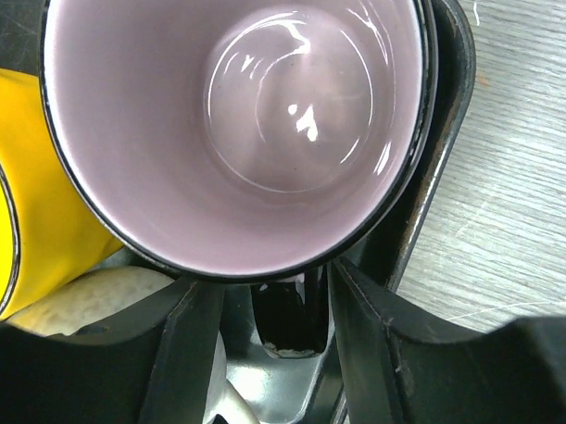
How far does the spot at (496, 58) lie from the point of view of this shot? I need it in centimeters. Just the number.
13.9

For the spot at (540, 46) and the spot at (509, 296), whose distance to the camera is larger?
spot at (509, 296)

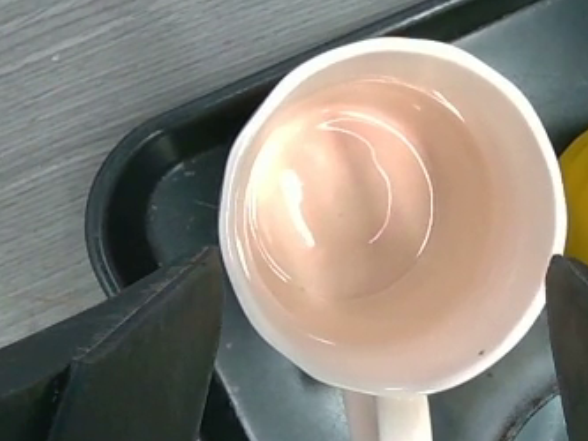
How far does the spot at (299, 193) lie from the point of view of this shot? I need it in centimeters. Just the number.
24.7

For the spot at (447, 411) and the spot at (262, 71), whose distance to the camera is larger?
spot at (262, 71)

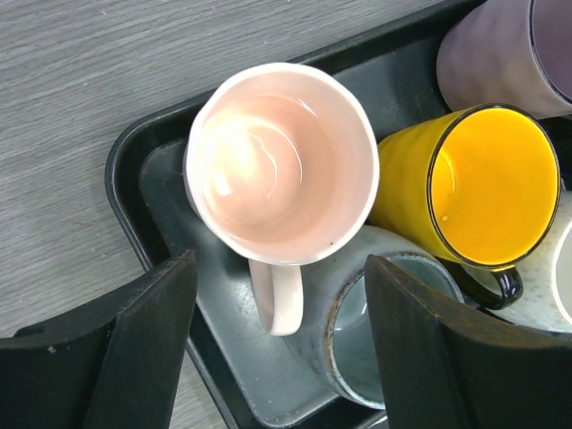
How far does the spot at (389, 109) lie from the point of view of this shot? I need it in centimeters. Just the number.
27.9

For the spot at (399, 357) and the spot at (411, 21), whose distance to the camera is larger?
spot at (411, 21)

